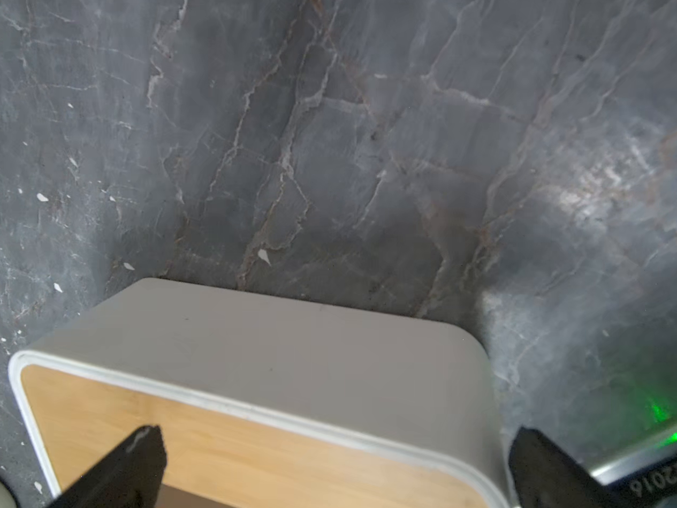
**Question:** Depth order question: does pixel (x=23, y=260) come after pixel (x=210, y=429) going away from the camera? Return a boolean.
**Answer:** True

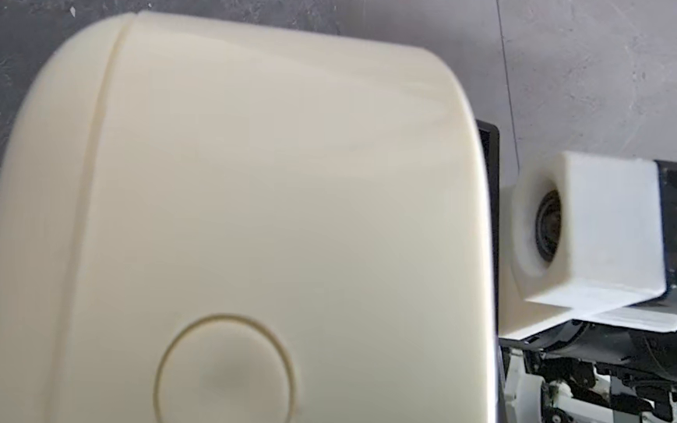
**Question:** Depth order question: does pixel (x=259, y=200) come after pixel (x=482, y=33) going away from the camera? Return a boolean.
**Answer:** False

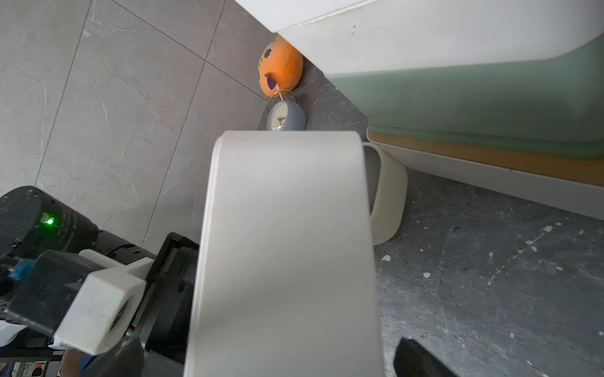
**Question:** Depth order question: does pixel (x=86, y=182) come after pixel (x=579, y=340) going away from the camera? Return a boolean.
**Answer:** True

